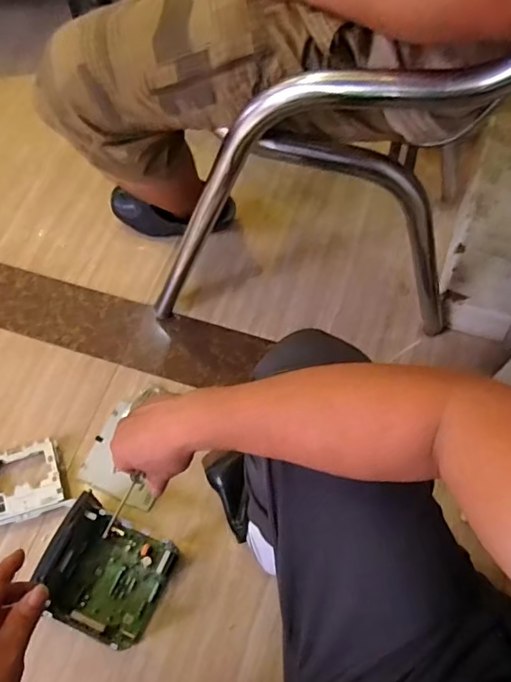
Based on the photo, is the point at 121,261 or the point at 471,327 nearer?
the point at 471,327

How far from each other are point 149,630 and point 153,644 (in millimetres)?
25

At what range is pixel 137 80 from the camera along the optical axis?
2.277 ft

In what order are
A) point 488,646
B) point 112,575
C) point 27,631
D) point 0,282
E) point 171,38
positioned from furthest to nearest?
point 0,282 > point 112,575 > point 171,38 > point 488,646 > point 27,631

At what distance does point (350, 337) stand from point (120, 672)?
30.60 inches

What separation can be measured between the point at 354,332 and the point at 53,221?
74.7cm

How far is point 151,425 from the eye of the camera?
45.4cm

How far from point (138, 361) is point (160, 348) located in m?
0.054

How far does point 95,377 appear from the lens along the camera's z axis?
1.023 meters

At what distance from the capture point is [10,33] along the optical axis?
5.705 ft

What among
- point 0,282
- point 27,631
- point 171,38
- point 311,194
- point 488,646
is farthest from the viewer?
point 311,194

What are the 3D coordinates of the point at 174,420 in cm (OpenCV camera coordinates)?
(-7.2, 7.3, 44.2)

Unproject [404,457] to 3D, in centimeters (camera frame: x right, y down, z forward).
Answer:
(11.0, 8.9, 37.2)

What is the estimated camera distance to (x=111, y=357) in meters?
1.049

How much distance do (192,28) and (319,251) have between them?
23.97 inches

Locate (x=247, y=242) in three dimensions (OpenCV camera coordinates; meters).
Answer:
(-0.022, -0.206, 1.225)

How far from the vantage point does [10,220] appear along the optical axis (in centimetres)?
126.8

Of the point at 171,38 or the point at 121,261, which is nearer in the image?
the point at 171,38

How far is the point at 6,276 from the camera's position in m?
1.167

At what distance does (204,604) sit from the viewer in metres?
0.776

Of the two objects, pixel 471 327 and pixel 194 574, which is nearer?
pixel 194 574

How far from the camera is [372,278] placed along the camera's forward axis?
3.860ft

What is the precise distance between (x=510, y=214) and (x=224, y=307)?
612 mm
